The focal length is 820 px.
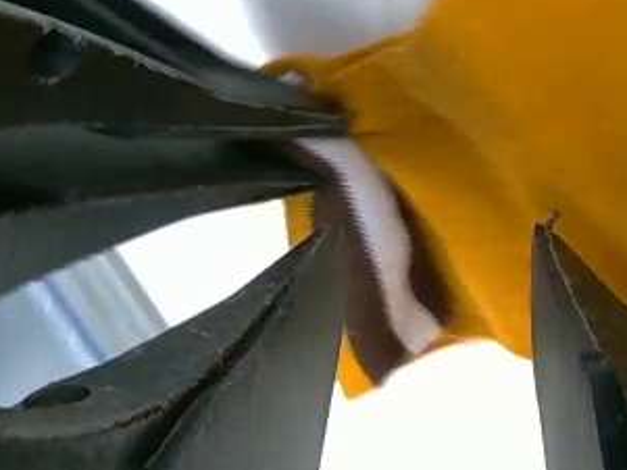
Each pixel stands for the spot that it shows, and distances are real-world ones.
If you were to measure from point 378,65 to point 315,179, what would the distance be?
0.097 feet

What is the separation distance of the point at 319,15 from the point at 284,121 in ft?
0.12

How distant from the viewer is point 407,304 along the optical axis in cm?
19.3

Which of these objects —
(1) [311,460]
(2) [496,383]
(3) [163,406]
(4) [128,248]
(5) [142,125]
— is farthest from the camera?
(4) [128,248]

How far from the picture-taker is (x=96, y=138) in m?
0.17

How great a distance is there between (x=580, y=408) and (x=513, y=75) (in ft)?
0.30

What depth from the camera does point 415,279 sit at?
7.66 inches

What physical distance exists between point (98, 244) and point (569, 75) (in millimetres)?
91

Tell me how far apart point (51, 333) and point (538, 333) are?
1.126 ft

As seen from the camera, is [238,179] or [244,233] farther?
[244,233]

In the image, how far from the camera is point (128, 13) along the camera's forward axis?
0.18m

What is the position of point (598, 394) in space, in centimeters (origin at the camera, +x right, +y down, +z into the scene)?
(2.7, 1.5, 7.6)

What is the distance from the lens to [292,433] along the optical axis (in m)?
0.11

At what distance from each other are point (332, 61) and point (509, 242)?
0.06m

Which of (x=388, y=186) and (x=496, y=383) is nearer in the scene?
(x=388, y=186)

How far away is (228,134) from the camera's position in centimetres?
16.7

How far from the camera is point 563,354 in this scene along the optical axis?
3.82 inches

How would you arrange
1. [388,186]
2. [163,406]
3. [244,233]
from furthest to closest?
[244,233] > [388,186] > [163,406]

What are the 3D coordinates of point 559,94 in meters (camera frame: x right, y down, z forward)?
(0.047, -0.027, 0.152)

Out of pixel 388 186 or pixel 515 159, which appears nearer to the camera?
pixel 515 159

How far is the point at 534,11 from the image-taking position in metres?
0.15

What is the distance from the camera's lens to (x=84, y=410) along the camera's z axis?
0.08 m

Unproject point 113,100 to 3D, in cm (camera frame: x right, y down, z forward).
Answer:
(-3.3, -2.3, 14.3)
